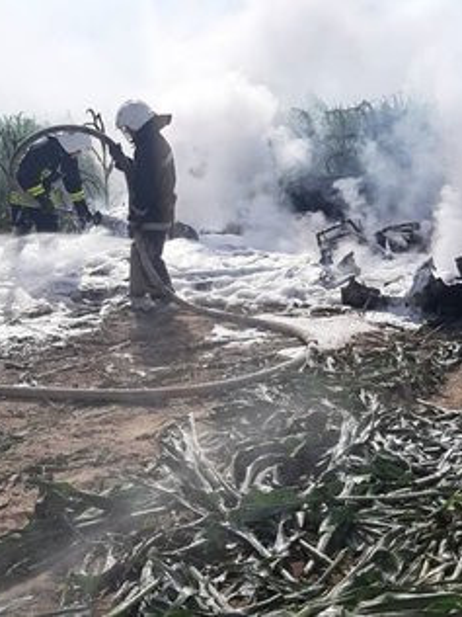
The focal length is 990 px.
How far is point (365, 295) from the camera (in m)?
8.422
